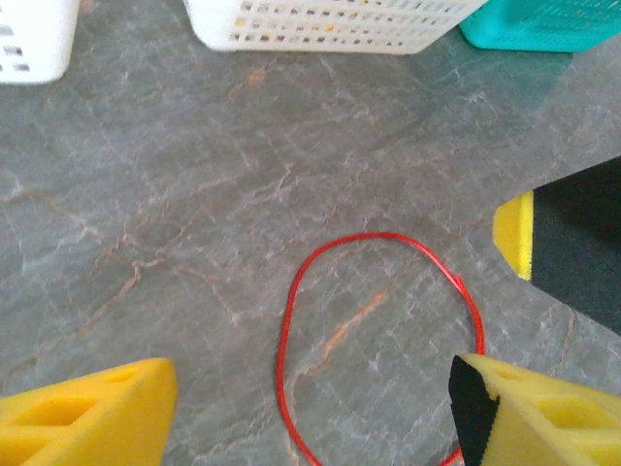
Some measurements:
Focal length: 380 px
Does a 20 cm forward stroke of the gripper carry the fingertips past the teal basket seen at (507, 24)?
No.
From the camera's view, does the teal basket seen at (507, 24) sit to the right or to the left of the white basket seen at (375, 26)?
Right.
